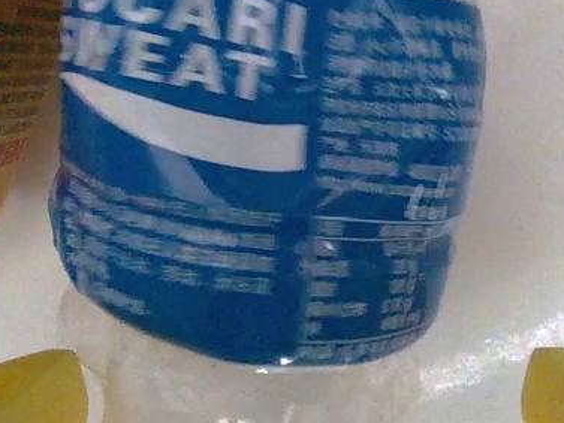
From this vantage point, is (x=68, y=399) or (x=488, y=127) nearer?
(x=68, y=399)

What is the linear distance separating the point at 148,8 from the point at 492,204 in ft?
0.277

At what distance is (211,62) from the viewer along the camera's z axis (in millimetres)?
66

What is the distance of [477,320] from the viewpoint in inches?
5.09

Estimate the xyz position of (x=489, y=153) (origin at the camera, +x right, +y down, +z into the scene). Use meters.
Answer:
(0.043, -0.012, 0.119)

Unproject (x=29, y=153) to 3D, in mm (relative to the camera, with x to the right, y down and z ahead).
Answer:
(-56, -13, 131)

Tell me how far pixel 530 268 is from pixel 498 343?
1.8 centimetres

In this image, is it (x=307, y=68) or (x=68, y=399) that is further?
(x=68, y=399)

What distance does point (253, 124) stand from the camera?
6.7 centimetres

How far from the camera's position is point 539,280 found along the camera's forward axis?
4.92 inches

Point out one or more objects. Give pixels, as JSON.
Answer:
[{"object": "blue-label bottle", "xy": [264, 192]}]

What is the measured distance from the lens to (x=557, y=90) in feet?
0.375

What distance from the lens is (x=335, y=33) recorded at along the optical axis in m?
0.066

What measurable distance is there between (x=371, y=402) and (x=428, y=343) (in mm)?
18

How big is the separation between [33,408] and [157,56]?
51 mm

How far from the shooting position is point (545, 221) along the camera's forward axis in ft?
0.399

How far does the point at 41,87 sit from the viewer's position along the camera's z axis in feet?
0.360
